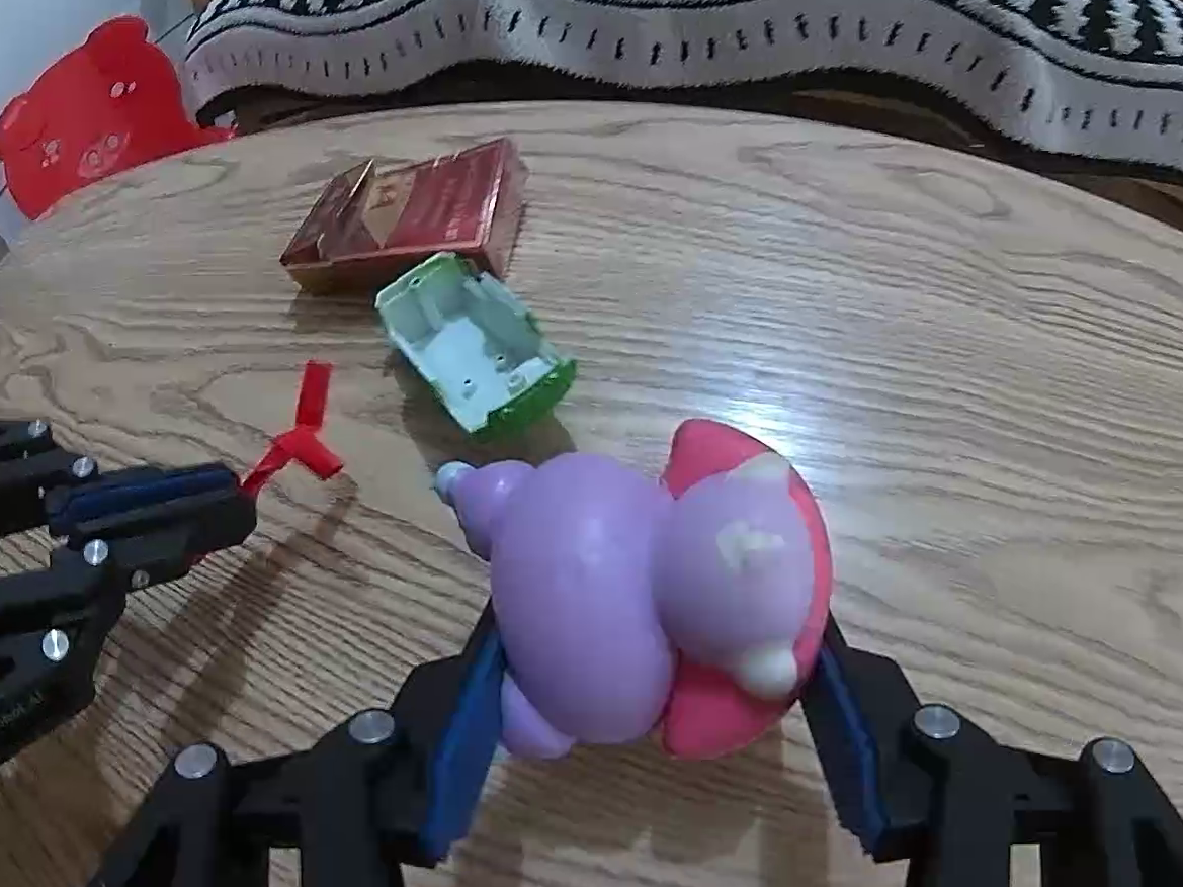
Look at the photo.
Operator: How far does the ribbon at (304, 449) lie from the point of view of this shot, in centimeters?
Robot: It's 15.3 cm away.
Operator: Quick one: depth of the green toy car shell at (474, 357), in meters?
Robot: Roughly 0.168 m.
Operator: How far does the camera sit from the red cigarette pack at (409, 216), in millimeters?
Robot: Maybe 200 mm.
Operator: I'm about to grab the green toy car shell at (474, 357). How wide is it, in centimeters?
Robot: Probably around 3.4 cm.
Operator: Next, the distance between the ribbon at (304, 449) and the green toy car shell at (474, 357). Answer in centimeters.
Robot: About 5.5 cm apart.
